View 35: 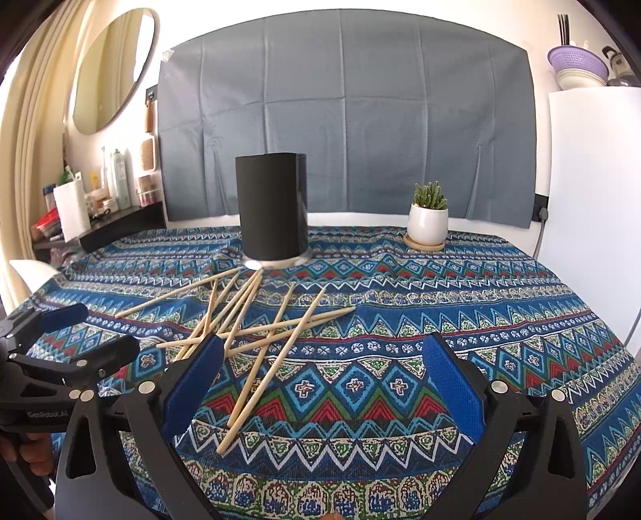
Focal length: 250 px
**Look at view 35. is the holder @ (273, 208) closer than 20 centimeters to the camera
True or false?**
false

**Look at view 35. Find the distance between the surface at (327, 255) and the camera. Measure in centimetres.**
39.9

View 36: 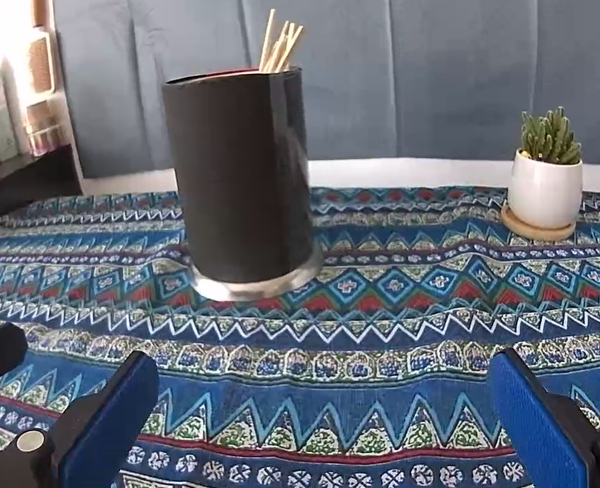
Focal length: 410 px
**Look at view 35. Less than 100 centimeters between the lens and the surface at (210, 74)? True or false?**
true

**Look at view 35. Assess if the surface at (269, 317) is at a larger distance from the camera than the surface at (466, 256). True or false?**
false

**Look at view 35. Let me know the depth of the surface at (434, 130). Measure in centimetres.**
51.0

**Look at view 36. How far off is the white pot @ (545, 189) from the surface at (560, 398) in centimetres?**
31.7

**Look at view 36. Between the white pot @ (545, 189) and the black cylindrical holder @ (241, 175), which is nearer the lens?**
black cylindrical holder

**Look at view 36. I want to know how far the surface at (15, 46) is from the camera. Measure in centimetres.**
60.9

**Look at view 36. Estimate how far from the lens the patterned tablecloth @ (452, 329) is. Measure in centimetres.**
25.0

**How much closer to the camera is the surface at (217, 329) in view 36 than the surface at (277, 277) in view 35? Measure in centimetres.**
5.0

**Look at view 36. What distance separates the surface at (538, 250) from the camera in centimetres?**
33.2

